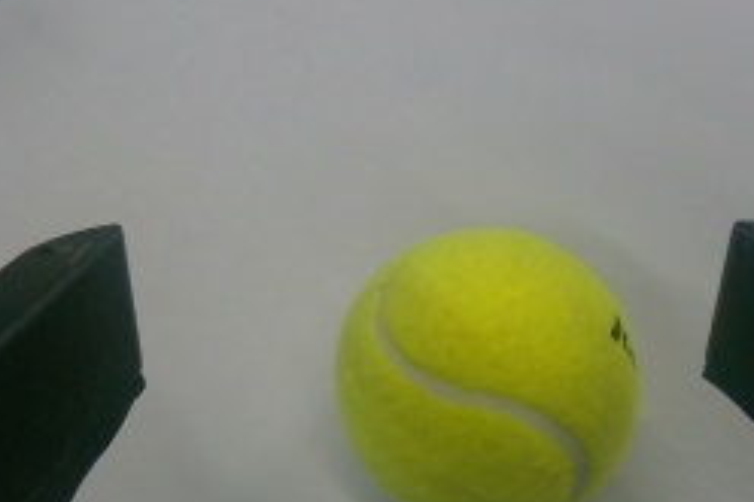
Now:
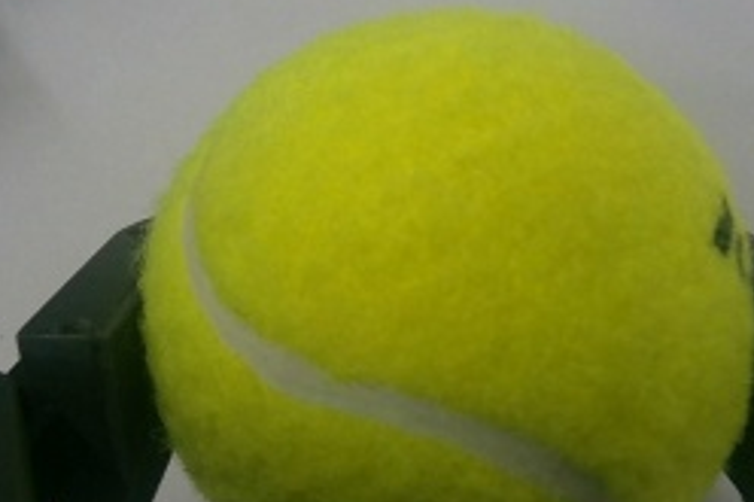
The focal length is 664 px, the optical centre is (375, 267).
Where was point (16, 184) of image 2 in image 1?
out of view
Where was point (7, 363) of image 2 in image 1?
out of view
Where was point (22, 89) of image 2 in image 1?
out of view
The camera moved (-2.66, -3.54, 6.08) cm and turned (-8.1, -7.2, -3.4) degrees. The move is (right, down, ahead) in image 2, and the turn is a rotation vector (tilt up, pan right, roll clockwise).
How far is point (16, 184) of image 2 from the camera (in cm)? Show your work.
Match in image 1: out of view, so can't triangulate
Estimated depth ≈ 22.4 cm
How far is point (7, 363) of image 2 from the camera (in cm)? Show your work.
Match in image 1: out of view, so can't triangulate
Estimated depth ≈ 19.7 cm
